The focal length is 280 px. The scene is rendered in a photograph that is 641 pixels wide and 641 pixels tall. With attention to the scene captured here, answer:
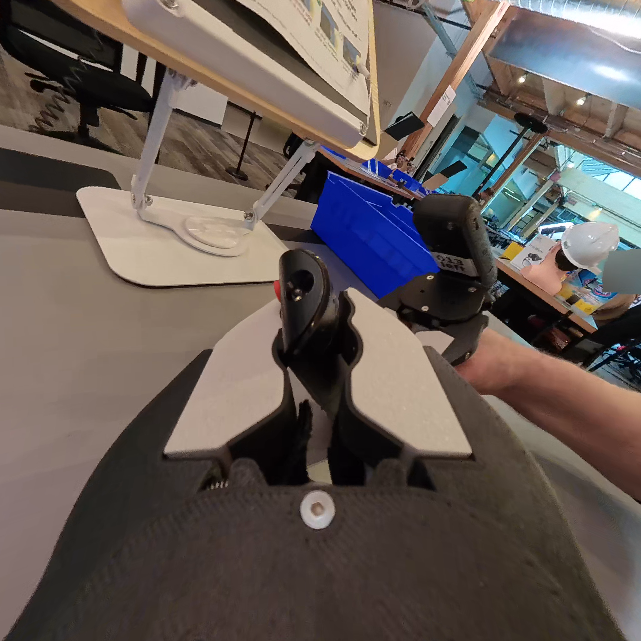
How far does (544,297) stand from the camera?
4.772ft

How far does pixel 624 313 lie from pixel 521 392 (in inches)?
81.85

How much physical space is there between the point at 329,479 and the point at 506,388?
0.684ft

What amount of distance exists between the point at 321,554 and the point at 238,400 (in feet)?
0.13

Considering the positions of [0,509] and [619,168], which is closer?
[0,509]

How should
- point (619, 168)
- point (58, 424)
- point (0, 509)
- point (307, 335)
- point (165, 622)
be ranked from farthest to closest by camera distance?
point (619, 168)
point (58, 424)
point (0, 509)
point (307, 335)
point (165, 622)

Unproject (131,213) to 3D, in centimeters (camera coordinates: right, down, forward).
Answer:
(-20.1, -11.3, 29.0)

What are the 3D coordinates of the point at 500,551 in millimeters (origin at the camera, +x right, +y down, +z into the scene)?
(28, 37, 45)

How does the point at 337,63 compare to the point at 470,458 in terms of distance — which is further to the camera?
the point at 337,63

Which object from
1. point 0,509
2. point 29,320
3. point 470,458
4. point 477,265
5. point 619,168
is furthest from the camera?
point 619,168

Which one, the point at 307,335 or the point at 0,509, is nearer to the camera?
the point at 307,335

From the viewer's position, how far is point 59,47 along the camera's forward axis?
155.2cm

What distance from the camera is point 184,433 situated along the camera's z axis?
6.6 centimetres

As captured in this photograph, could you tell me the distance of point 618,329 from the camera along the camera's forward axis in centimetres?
167.6

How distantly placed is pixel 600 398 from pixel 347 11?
465 millimetres

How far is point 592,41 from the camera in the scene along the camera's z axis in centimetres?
294.5

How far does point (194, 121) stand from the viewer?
152.33 inches

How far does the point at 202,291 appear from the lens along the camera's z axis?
0.26 meters

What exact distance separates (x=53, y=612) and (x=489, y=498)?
0.244 ft

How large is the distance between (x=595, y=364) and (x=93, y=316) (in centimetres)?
397.6

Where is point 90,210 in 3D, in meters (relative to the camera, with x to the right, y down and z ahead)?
(-0.224, -0.107, 0.266)

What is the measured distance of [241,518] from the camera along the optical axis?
0.05m

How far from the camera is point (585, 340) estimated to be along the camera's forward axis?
1.76m
